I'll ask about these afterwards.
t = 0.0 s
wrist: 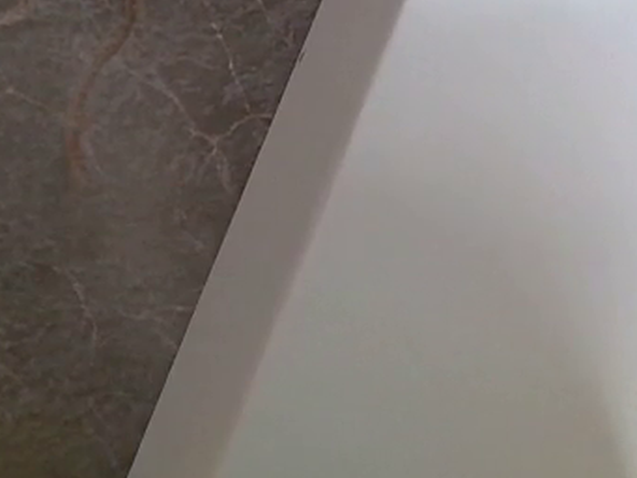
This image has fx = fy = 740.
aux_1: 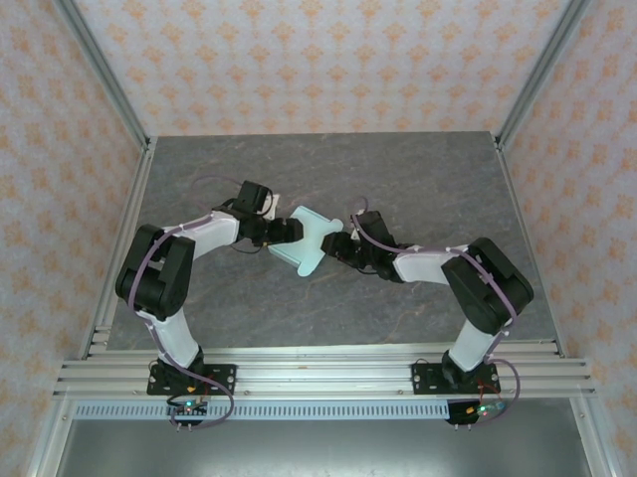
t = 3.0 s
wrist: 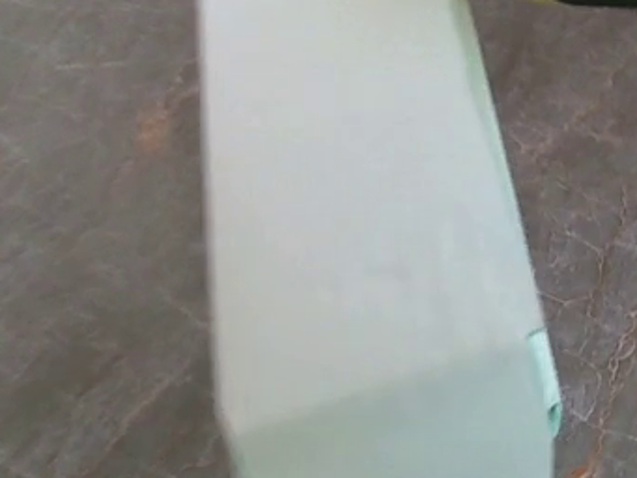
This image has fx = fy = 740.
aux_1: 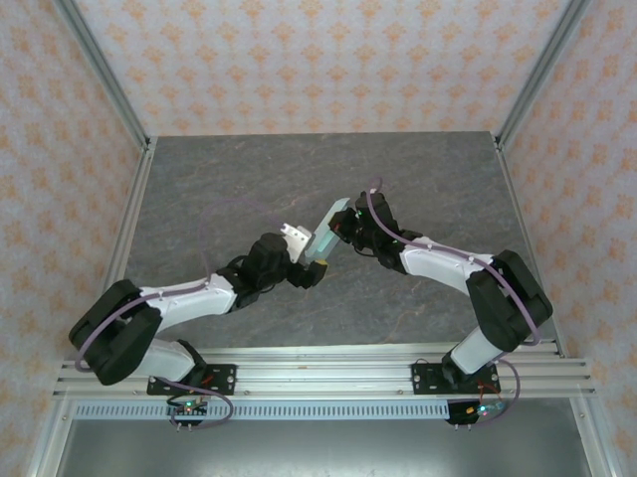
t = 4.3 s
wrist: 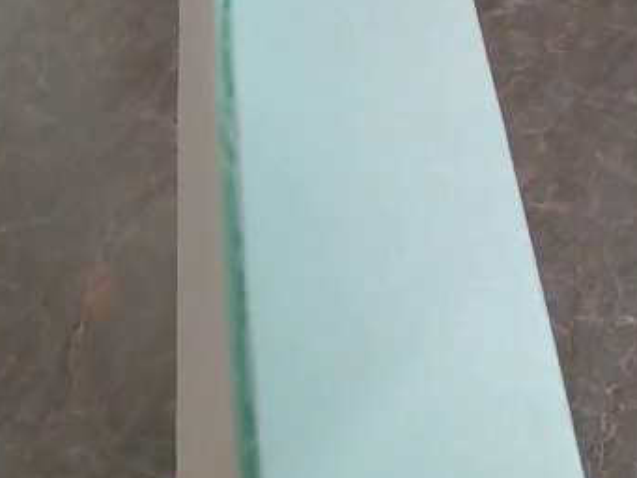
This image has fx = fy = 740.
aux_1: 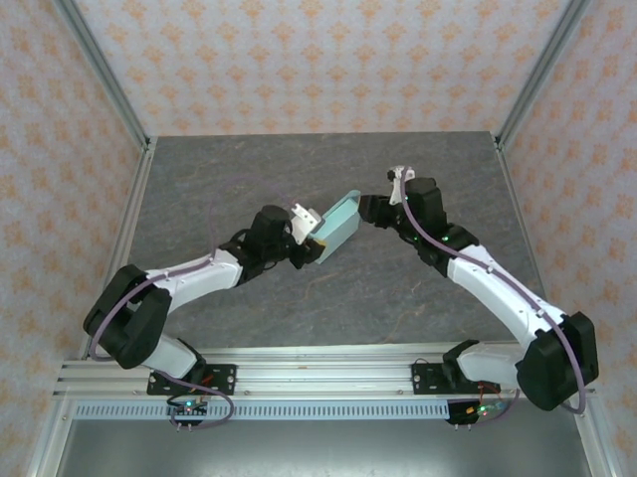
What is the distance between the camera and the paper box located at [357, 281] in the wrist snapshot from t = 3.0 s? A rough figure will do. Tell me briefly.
Depth: 86 millimeters.
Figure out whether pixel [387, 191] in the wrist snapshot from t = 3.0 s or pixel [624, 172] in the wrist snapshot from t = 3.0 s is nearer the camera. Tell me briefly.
The closer one is pixel [387, 191] in the wrist snapshot from t = 3.0 s.
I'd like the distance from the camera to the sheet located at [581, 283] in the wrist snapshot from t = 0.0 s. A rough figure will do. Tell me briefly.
It's 92 millimeters away.
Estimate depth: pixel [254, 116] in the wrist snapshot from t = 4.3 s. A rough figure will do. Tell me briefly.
Pixel [254, 116] in the wrist snapshot from t = 4.3 s sits about 84 millimeters away.
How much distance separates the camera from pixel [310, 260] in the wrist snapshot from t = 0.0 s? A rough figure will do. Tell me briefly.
About 79 millimeters.
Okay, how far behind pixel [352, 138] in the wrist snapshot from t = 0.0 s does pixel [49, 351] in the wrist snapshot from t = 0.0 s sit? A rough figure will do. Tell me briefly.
25 millimeters.
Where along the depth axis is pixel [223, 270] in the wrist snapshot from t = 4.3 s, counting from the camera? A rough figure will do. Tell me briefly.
It's about 75 millimeters away.
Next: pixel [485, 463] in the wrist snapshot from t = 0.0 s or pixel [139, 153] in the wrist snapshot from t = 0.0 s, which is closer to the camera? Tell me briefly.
Pixel [485, 463] in the wrist snapshot from t = 0.0 s is in front.
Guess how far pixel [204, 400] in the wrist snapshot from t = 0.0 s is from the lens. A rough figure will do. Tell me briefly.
Depth: 89 millimeters.
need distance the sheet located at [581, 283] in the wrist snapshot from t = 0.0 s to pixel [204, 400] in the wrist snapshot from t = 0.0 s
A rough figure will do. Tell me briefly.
I'd say 50 millimeters.
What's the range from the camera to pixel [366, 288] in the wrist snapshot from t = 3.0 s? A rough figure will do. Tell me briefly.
It's 86 millimeters away.
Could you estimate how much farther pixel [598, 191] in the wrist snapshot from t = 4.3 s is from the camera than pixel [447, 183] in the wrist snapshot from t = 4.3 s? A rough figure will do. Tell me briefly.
Approximately 168 millimeters.
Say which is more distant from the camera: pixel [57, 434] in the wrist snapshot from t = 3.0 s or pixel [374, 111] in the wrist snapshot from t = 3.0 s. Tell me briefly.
The farther one is pixel [57, 434] in the wrist snapshot from t = 3.0 s.
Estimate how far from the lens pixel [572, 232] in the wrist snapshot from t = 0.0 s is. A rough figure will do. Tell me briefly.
I'd say 91 millimeters.
